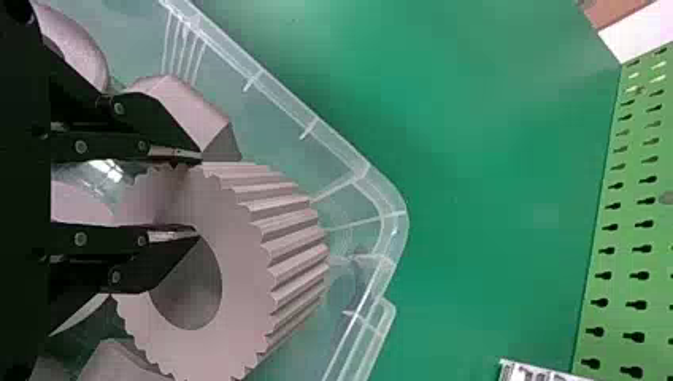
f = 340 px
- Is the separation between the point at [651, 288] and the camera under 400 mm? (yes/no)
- No
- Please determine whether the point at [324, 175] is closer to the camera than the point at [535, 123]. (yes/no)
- Yes
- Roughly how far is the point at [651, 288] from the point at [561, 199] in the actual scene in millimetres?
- 180 mm
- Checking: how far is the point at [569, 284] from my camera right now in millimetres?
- 564 mm
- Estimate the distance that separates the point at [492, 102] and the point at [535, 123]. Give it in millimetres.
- 114 mm
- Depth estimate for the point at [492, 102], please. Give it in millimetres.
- 575 mm
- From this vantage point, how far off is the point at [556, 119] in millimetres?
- 657 mm
